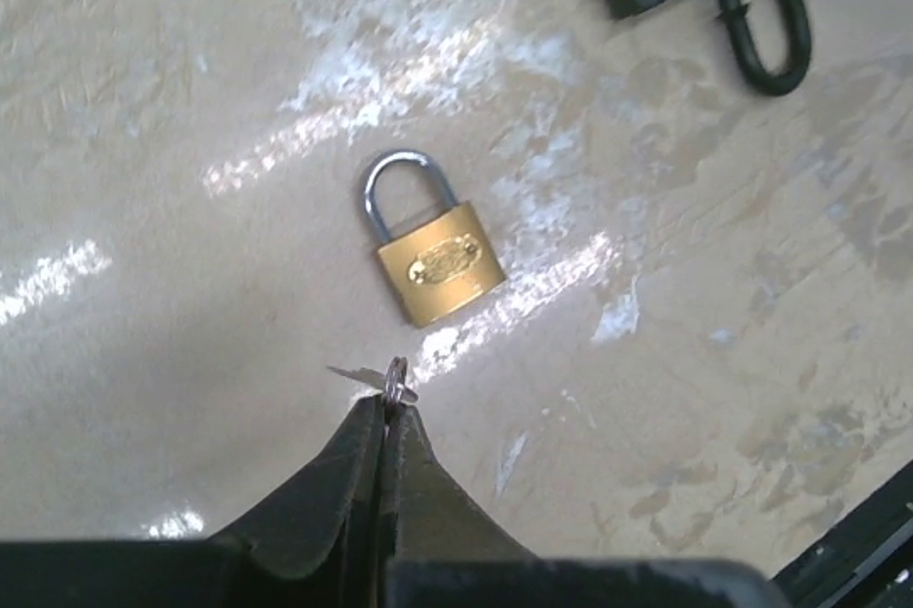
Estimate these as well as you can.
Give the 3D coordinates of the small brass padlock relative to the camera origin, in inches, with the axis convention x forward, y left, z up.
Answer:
8.8, -0.2, 0.5
